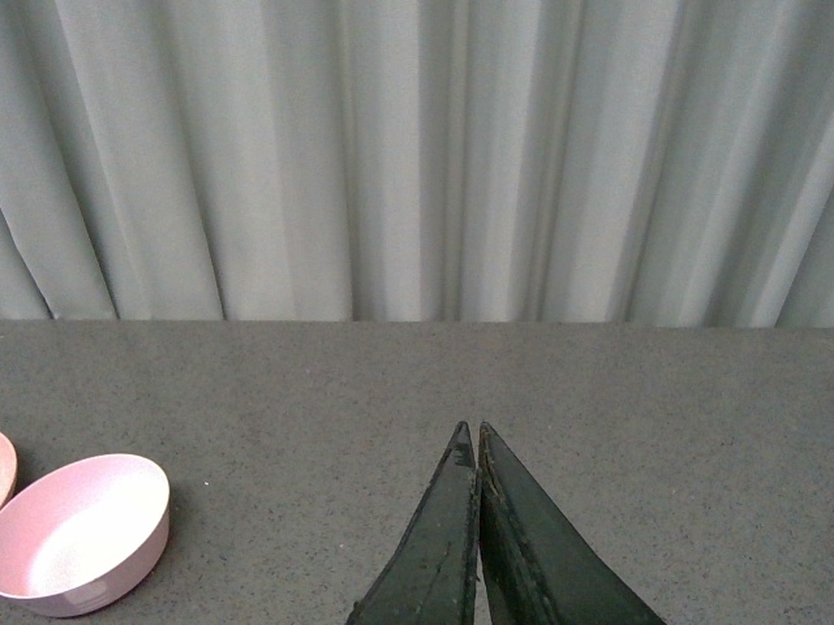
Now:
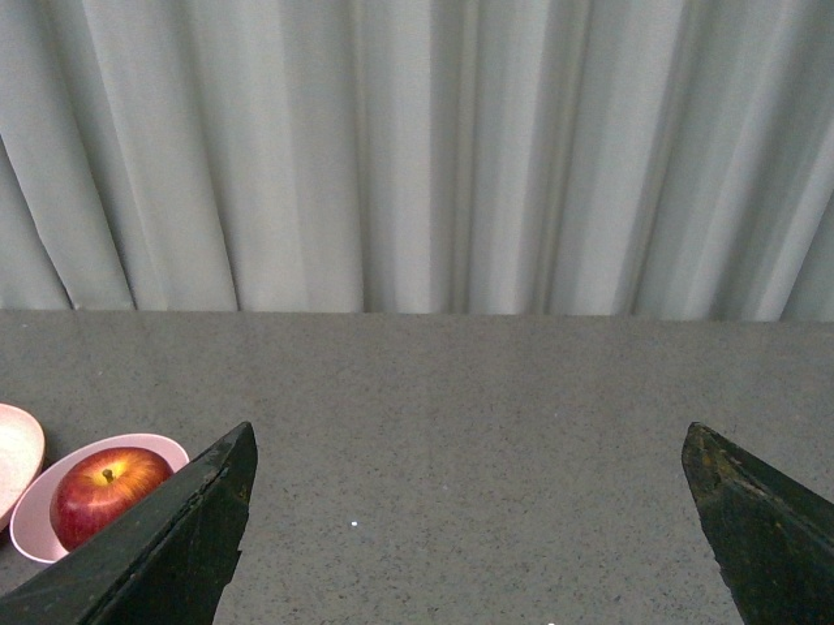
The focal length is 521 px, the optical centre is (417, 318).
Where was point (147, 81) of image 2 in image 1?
[125, 84]
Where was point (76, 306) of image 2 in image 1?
[55, 316]
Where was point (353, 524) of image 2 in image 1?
[341, 546]
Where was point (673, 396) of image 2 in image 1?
[668, 406]
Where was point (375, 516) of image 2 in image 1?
[364, 538]
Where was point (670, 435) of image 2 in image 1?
[666, 448]
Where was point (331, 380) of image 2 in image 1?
[319, 393]
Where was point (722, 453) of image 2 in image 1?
on the gripper
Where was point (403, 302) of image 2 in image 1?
[393, 309]
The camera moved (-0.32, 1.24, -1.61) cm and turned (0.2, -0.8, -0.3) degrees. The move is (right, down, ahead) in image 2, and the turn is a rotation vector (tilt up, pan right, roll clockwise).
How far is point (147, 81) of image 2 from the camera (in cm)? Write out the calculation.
Match in image 1: (125, 84)
Lens distortion: small
Corrected for the turn = (125, 84) rotated by (-0.2, 0.8, 0.3) degrees = (136, 86)
Shift in x = 136 - 147 = -11 px
Pixels from centre = 136 - 417 = -281 px
Depth = (focal length * move right - pixels from centre * move ahead) / shift = (521 * (-0.32) - (-281) * (-1.61)) / (-11) = (-166.72 - 452.41) / (-11) = -619.13 / (-11) = 56.3 cm
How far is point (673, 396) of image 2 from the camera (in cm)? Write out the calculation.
Match in image 1: (668, 406)
Lens distortion: small
Corrected for the turn = (668, 406) rotated by (-0.2, 0.8, 0.3) degrees = (677, 410)
Shift in y = 410 - 396 = 14 px
Pixels from centre = 410 - 318 = 92 px
Depth = (focal length * move down - pixels from centre * move ahead) / shift = (521 * 1.24 - 92 * (-1.61)) / 14 = (646.04 - (-148.12)) / 14 = 794.16 / 14 = 56.7 cm
